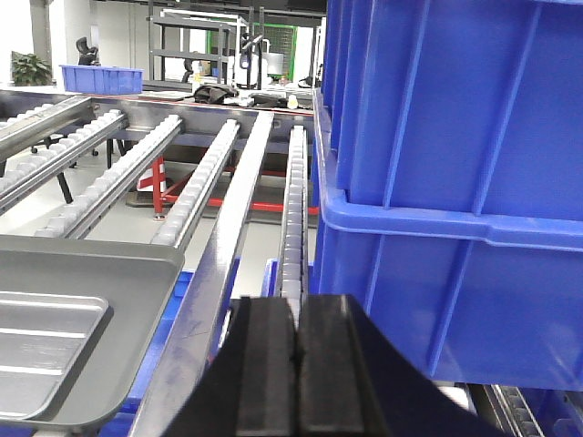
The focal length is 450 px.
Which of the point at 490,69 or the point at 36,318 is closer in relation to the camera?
the point at 490,69

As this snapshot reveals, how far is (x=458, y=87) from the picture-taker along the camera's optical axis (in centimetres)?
28.8

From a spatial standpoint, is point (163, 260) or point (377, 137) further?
point (163, 260)

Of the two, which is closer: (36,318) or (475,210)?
(475,210)

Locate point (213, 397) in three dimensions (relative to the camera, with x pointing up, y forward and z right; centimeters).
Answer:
(-3.3, 7.6, -1.3)

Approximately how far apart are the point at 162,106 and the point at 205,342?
2.982 ft

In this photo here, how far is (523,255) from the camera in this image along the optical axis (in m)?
0.332

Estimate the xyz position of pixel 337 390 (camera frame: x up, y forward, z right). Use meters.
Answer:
(-0.032, 0.078, 0.008)

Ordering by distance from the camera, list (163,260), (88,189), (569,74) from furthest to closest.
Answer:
(88,189) → (163,260) → (569,74)

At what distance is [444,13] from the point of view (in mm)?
269

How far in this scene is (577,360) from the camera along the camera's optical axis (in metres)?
0.371

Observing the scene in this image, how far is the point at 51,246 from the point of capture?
509 millimetres

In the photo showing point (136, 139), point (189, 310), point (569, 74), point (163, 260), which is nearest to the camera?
point (569, 74)

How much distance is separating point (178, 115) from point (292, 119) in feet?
0.958

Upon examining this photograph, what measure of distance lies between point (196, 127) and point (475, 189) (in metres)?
0.948

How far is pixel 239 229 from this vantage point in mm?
581

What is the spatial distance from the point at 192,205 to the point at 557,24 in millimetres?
564

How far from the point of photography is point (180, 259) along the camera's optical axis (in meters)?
0.502

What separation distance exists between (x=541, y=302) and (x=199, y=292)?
292 mm

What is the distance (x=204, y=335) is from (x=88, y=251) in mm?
215

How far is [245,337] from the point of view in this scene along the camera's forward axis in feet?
0.307

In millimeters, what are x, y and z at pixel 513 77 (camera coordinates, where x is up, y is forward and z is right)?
(78, 282, 138)

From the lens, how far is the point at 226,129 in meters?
1.108
